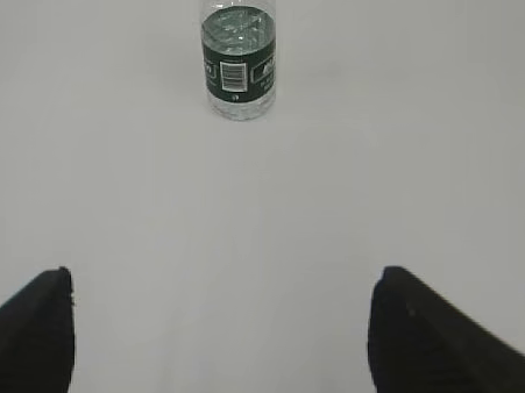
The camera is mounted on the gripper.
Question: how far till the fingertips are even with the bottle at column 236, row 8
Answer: Along where the gripper points, the separation between its tips and the bottle at column 236, row 8 is 33.2 centimeters.

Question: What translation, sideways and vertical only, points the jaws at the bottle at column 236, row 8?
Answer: The sideways and vertical offset from the gripper's axis to the bottle at column 236, row 8 is 2.1 centimeters right and 0.6 centimeters up.

